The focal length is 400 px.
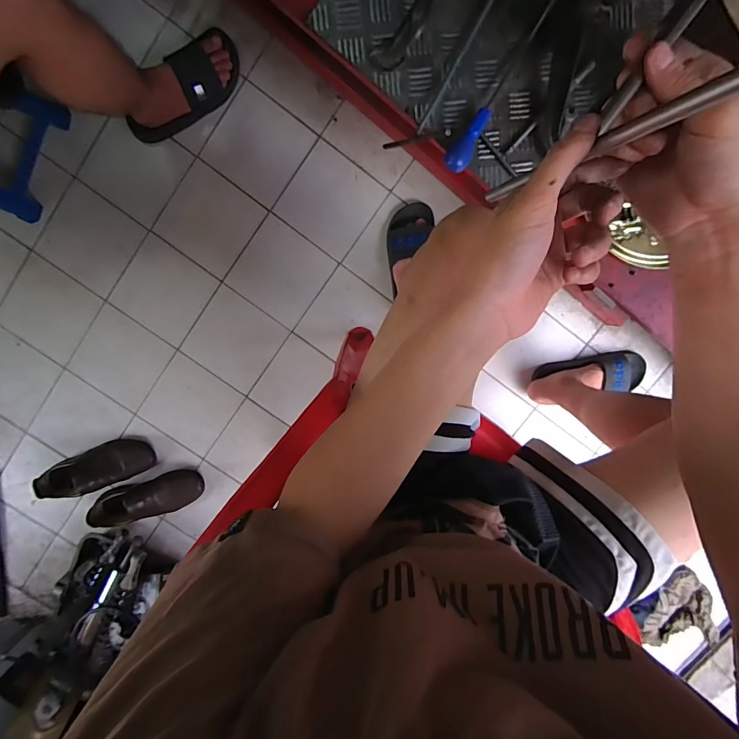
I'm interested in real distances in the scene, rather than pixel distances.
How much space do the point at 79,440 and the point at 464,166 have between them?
3.641 ft

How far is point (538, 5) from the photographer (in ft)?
1.911

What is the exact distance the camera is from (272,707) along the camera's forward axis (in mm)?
190

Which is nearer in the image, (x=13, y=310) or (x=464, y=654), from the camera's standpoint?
(x=464, y=654)

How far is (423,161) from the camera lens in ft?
2.951

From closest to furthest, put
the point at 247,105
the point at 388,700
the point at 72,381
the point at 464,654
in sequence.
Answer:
1. the point at 388,700
2. the point at 464,654
3. the point at 247,105
4. the point at 72,381

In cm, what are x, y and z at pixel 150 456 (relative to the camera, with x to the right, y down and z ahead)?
(-54.5, 21.4, 99.6)

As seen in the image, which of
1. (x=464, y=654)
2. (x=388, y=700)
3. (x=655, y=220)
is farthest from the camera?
(x=655, y=220)

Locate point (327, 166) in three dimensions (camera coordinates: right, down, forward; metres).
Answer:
(-0.097, -0.464, 0.912)

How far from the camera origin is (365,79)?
1.896 feet

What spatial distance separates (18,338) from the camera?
96.6cm

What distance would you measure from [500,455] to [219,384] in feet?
2.251

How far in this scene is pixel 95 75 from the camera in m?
0.582

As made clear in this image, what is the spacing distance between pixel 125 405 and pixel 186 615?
3.076 feet

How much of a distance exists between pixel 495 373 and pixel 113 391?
0.965 metres

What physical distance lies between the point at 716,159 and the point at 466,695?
0.337 metres

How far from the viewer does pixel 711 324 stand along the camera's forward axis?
274mm

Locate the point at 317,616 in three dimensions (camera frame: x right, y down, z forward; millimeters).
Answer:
(-32, 154, 250)

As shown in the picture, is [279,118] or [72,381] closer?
[279,118]

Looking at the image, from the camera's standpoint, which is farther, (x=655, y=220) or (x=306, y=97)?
(x=306, y=97)

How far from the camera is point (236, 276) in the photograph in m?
0.944

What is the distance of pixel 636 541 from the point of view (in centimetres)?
46.1

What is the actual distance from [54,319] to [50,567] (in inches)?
25.45
